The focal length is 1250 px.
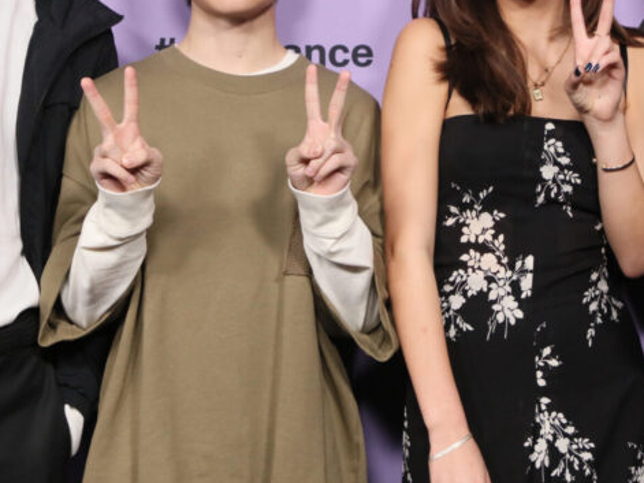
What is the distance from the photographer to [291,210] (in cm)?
201

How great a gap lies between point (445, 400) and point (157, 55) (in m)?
0.75

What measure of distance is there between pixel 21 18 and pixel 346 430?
0.87 m

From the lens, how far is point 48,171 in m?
2.07

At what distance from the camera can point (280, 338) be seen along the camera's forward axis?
1.98 metres

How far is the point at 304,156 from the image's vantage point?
5.75ft

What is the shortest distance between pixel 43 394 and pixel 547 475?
31.9 inches

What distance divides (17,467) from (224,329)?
1.32 feet

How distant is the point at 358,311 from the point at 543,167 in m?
0.37

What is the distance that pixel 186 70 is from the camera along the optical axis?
6.71 feet

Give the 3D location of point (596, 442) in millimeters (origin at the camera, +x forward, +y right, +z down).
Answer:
(1911, 417, 304)

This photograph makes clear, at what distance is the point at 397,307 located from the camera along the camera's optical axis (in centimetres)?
195

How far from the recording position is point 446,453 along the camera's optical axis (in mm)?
1878

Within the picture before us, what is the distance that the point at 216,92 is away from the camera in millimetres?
2026

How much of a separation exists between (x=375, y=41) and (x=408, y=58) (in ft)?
1.41

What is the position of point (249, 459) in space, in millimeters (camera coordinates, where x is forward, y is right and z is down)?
(1950, -110, 331)

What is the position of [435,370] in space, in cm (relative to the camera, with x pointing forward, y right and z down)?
(190, 17, 19)

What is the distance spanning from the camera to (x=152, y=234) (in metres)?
2.01
